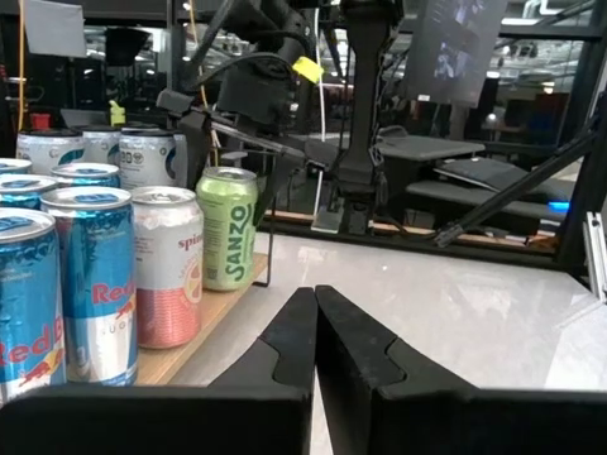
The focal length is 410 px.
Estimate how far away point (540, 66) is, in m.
3.04
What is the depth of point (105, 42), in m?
3.38
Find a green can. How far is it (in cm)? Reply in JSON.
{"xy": [226, 185], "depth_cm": 39.1}
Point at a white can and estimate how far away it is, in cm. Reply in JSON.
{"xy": [168, 215], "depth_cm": 29.1}
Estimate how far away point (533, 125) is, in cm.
315.2
